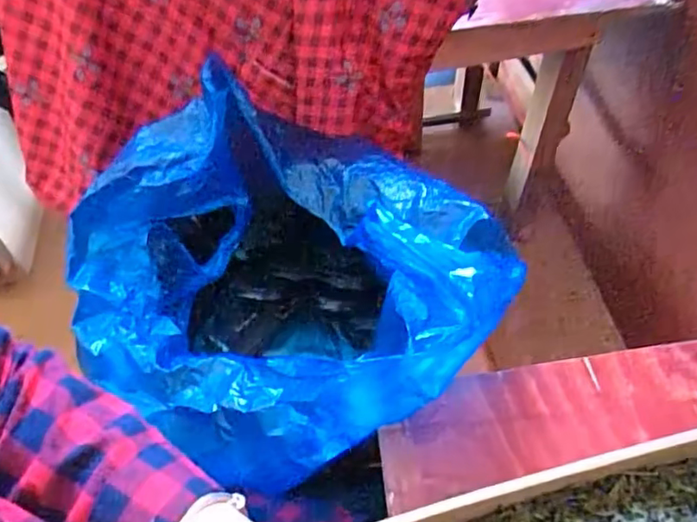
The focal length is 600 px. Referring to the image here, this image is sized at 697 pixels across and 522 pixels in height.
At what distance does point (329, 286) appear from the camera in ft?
2.010

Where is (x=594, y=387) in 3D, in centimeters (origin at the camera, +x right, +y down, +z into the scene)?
(17.7, 9.1, 43.2)

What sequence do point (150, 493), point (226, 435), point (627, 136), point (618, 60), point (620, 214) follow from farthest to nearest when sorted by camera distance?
point (620, 214) → point (627, 136) → point (618, 60) → point (226, 435) → point (150, 493)

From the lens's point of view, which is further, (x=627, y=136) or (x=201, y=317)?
(x=627, y=136)

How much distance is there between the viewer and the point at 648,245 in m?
1.221

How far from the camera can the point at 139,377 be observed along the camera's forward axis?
44.4 cm

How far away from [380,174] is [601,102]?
0.702 meters

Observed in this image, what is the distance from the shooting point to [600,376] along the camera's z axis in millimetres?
436

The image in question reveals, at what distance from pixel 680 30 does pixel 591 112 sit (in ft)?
0.656

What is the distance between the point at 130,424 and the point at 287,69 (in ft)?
1.485

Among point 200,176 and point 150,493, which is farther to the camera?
point 200,176

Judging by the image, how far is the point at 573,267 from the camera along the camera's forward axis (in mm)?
1308

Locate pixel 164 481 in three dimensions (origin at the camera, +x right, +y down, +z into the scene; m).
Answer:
(-0.092, 0.111, 0.296)

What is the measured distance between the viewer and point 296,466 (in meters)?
0.414

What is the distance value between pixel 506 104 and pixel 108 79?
1267 mm

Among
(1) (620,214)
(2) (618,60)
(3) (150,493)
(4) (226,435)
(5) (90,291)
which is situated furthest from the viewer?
(1) (620,214)

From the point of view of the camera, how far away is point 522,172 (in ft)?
4.052

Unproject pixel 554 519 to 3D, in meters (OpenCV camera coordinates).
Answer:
(0.112, 0.142, 0.327)

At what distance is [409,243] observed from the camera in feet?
1.236

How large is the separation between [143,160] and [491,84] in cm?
129.4

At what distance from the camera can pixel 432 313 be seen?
436 millimetres

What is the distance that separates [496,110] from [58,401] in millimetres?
1572

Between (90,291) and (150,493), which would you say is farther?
(90,291)
